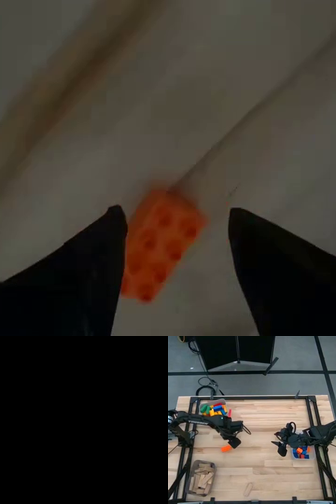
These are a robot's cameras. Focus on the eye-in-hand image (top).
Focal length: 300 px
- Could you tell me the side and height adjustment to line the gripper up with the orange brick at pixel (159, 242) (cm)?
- Move 0.7cm left and 3.7cm down to align with the orange brick at pixel (159, 242).
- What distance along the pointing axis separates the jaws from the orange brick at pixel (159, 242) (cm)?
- About 4.4cm along the axis.
